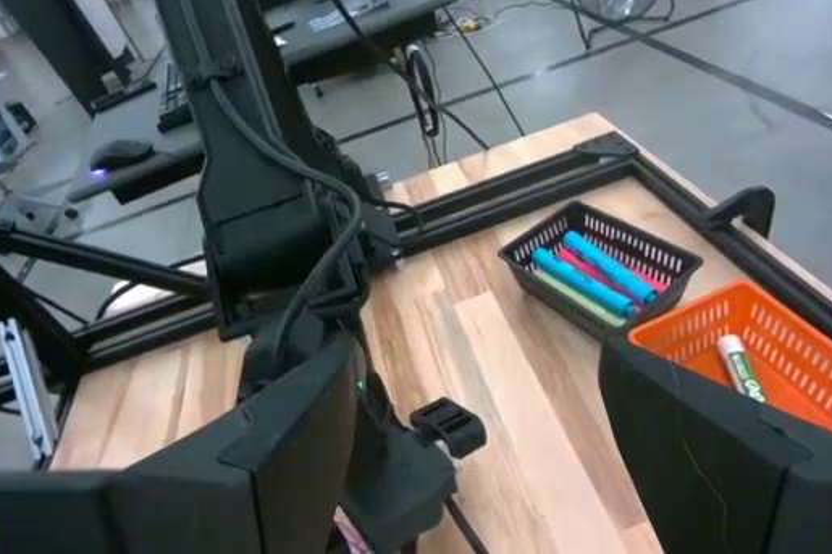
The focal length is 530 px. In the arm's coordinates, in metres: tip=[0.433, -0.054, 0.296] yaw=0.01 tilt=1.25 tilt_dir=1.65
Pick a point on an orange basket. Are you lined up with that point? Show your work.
Orange basket: at (819, 383)
Going straight down, the gripper lands: below the image
Gap right in the image: about 0.221 m
Gap up in the image: about 0.165 m
Image right, in the arm's axes = (cos(yaw), sin(yaw)) = (cos(0.01), sin(0.01)) = (1.000, 0.010)
Image up, in the arm's axes = (-sin(yaw), cos(yaw)) = (-0.010, 1.000)
Move = gap right * image right + gap up * image up = 0.221 * (1.000, 0.010) + 0.165 * (-0.010, 1.000) = (0.219, 0.167) m
Goal = tip + move = (0.433, -0.054) + (0.219, 0.167) = (0.652, 0.113) m
Distance to move = sqrt(0.219^2 + 0.167^2) = 0.275 m
Lined up (within 0.02 m)? 0.275 >= 0.02, so no
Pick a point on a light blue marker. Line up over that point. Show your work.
Light blue marker: at (596, 257)
Going straight down, the gripper lands: below the image
Gap right in the image: about 0.103 m
Gap up in the image: about 0.333 m
Image right, in the arm's axes = (cos(yaw), sin(yaw)) = (cos(0.01), sin(0.01)) = (1.000, 0.010)
Image up, in the arm's axes = (-sin(yaw), cos(yaw)) = (-0.010, 1.000)
Move = gap right * image right + gap up * image up = 0.103 * (1.000, 0.010) + 0.333 * (-0.010, 1.000) = (0.100, 0.334) m
Goal = tip + move = (0.433, -0.054) + (0.100, 0.334) = (0.533, 0.280) m
Distance to move = sqrt(0.100^2 + 0.334^2) = 0.349 m
Lined up to begin with (within 0.02 m)? 0.349 >= 0.02, so no
